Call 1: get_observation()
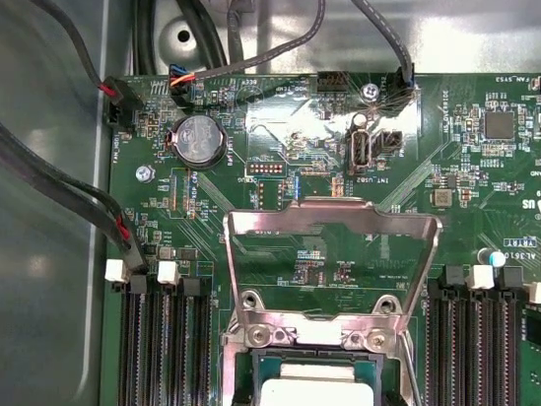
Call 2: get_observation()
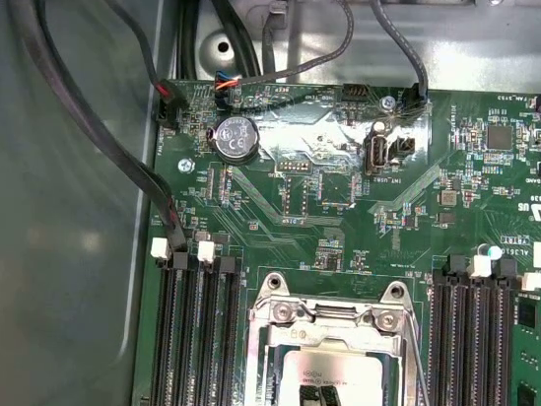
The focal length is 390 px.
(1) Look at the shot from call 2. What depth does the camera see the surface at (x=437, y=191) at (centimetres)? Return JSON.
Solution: {"estimate_cm": 18.1}
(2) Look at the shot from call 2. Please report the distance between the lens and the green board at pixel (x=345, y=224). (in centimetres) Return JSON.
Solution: {"estimate_cm": 18.2}
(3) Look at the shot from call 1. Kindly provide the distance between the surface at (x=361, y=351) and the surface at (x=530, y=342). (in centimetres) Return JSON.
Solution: {"estimate_cm": 6.0}
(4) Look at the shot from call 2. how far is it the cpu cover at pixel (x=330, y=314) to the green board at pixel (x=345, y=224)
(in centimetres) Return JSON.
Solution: {"estimate_cm": 4.2}
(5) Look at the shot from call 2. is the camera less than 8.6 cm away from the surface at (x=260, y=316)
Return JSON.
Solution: {"estimate": false}
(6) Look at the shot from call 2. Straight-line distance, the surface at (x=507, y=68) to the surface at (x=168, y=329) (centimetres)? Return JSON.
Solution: {"estimate_cm": 21.0}
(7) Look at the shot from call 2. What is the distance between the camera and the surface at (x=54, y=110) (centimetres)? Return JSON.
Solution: {"estimate_cm": 11.7}
